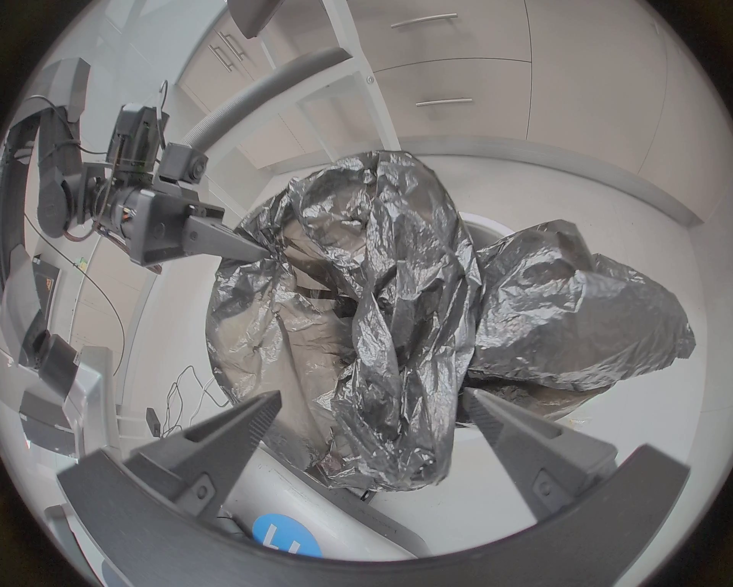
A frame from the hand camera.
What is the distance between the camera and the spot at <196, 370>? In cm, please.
66.6 centimeters.
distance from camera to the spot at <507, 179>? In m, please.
0.455 meters.
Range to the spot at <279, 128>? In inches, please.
24.3 inches.
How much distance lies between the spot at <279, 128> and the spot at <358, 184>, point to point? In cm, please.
85.2 centimeters.
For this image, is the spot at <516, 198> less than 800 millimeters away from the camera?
Yes.
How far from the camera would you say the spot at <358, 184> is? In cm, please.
12.0 centimeters.
